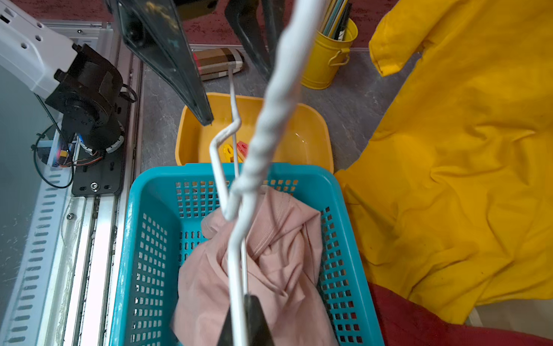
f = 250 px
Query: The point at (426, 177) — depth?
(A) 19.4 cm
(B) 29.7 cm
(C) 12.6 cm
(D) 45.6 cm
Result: D
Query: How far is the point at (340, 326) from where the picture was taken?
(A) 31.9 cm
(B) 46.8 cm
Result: A
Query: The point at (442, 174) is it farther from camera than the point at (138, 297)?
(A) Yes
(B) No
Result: A
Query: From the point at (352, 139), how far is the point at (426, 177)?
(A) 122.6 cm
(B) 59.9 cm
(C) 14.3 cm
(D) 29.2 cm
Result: C
